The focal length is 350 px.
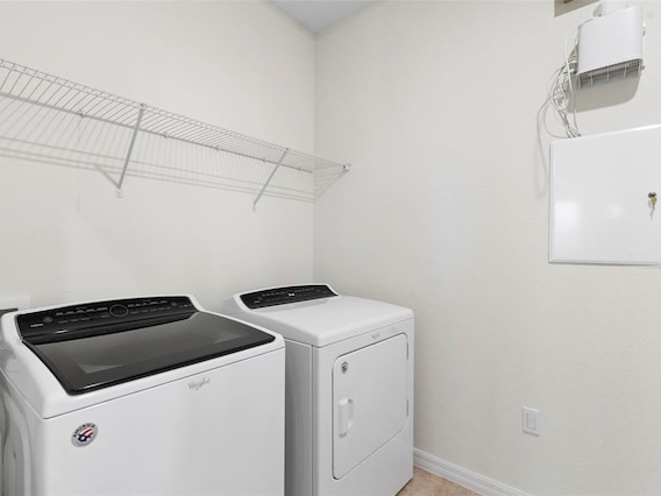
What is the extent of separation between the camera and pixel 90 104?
151 centimetres

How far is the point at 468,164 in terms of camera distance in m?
1.90

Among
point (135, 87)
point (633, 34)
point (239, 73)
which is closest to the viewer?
point (633, 34)

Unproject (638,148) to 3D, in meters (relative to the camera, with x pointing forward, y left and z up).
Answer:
(1.42, -1.25, 0.40)

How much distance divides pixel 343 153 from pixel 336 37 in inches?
32.5

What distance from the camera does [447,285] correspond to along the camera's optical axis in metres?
1.97

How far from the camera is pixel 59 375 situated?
90cm

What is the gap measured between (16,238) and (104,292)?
37 centimetres

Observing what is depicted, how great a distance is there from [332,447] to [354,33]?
2458mm

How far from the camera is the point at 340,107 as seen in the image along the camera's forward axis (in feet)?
8.12

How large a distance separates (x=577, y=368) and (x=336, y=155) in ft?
6.03

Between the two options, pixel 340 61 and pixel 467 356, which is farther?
pixel 340 61

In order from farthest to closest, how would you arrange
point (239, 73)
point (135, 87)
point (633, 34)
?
point (239, 73), point (135, 87), point (633, 34)

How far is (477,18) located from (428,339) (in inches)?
69.3

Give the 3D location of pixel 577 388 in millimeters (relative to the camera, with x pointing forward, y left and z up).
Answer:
(1584, -1111, -629)

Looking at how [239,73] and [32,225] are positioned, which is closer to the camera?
[32,225]

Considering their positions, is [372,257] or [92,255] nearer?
[92,255]

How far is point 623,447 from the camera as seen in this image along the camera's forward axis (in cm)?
148

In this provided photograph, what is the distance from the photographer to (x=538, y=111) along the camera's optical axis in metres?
1.67

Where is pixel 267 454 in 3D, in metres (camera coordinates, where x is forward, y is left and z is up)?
(1.26, 0.22, -0.73)

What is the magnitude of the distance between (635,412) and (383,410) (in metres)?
1.04

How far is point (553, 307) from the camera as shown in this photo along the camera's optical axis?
164 cm

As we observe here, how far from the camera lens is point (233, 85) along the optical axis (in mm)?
2080
